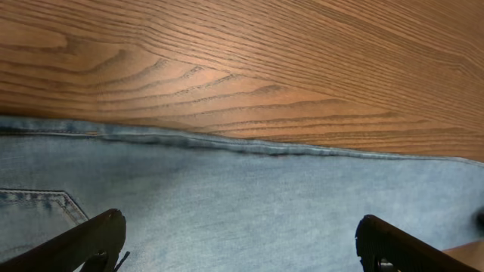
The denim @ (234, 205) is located 6.8 inches from the end effector's fingertips.
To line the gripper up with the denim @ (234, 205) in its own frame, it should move 0.3 inches left and 4.3 inches down.
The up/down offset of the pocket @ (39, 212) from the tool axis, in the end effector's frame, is 2.7 inches down.
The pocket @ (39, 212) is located 7.6 inches from the end effector's fingertips.
